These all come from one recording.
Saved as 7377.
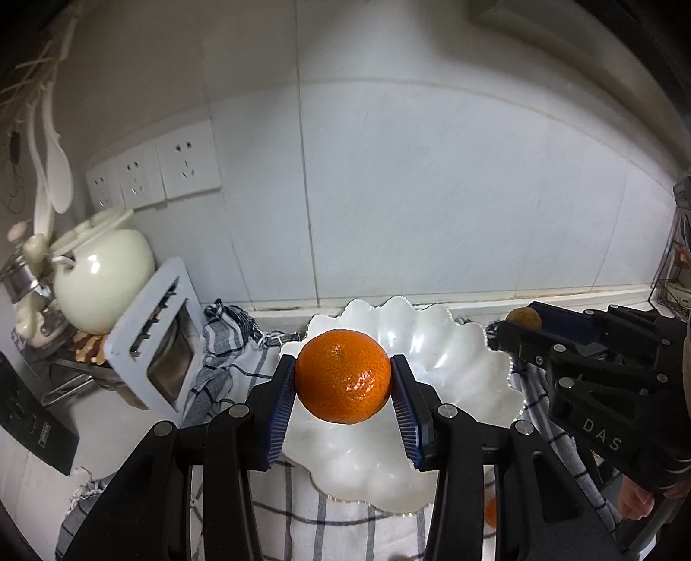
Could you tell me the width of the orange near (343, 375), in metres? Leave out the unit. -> 0.040
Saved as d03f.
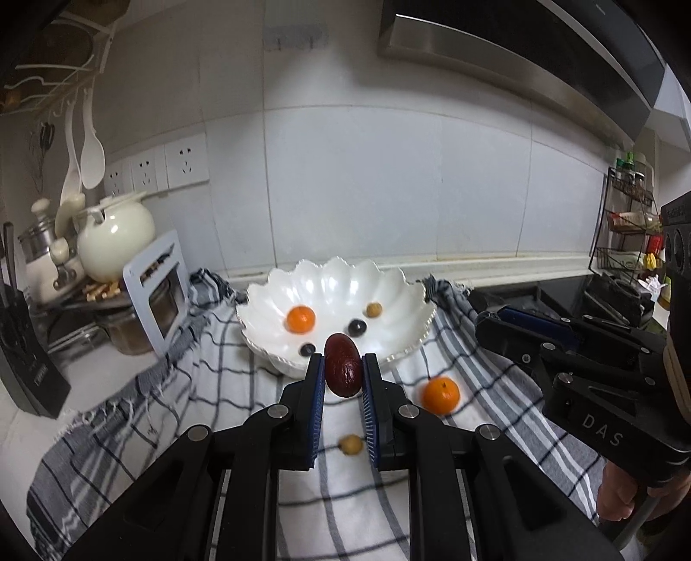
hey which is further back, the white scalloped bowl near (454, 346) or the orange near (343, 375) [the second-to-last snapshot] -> white scalloped bowl
